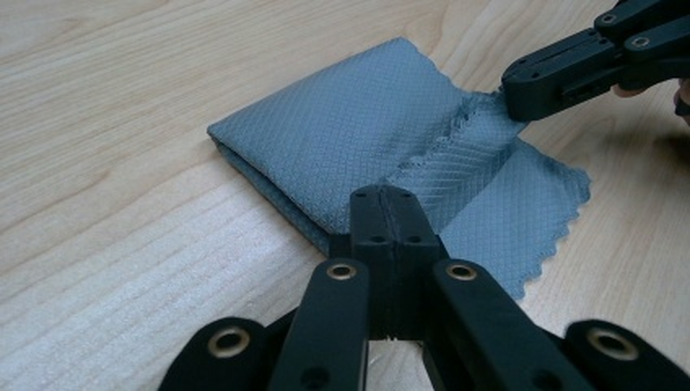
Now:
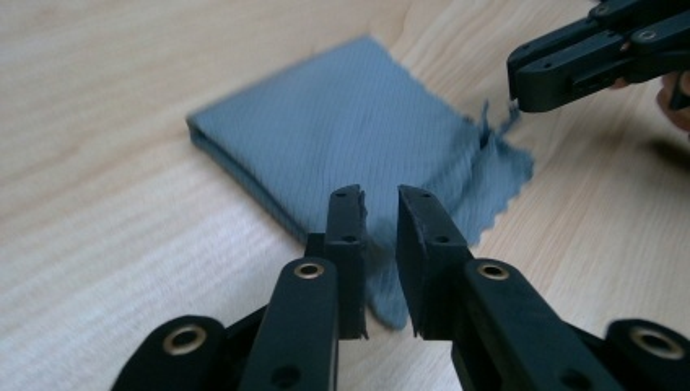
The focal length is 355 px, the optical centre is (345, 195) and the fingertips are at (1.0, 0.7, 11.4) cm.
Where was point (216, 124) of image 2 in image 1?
[239, 134]
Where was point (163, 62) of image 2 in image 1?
[193, 74]
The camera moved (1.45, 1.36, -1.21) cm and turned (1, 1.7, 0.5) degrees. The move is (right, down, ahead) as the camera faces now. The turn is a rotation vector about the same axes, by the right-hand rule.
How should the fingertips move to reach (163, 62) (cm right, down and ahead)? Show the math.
Match in image 1: (193, 74)
Lens distortion: small
With the camera's turn undone = (193, 74) rotated by (-1, -1.7, -0.5) degrees = (180, 81)
Parallax in y = 81 − 62 = 19 px
Pixels from centre = 81 − 195 = -114 px
Depth = (focal length × move down − pixels from centre × move ahead) ÷ parallax = (355 × 1.36 − (-114) × (-1.21)) ÷ 19 = (482.8 − 137.94) ÷ 19 = 344.86 ÷ 19 = 18.2 cm
Right of the camera = (x − centre x) × depth ÷ focal length = (163 − 345) × 18.2 ÷ 355 = -9.3 cm
Down from the camera = (y − centre y) × depth ÷ focal length = (62 − 195) × 18.2 ÷ 355 = -6.8 cm
Offset = (right, down, depth) − fingertips = (-9.3, -6.8, 18.2) − (1.0, 0.7, 11.4) = (-10.3, -7.5, 6.8) cm
Would the fingertips close on that exact spot? no
